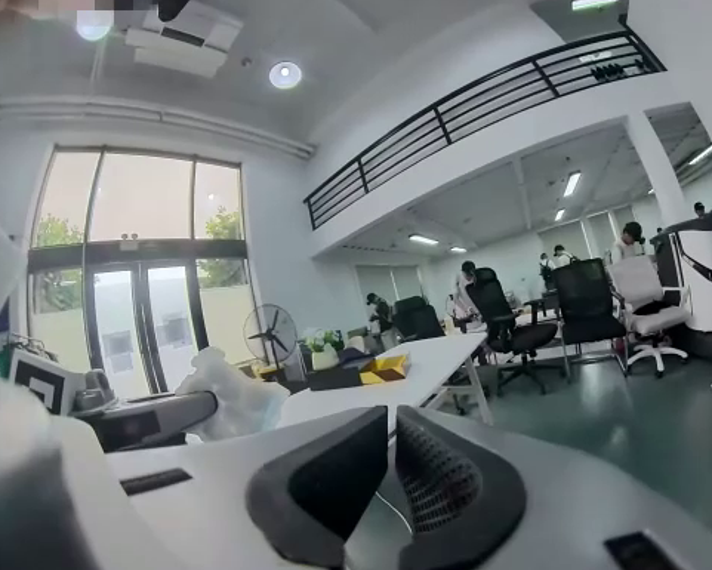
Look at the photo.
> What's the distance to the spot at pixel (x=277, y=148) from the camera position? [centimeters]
I'd say 440.9 cm.
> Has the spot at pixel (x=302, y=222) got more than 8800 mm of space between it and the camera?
No
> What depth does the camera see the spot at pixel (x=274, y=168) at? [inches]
175.7 in or so.
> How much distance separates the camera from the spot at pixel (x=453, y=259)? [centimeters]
Roughly 630.1 cm.
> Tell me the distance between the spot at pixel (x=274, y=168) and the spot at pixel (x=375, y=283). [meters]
Straight line: 3.554 m.
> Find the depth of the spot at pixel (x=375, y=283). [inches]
About 227.4 in from the camera.
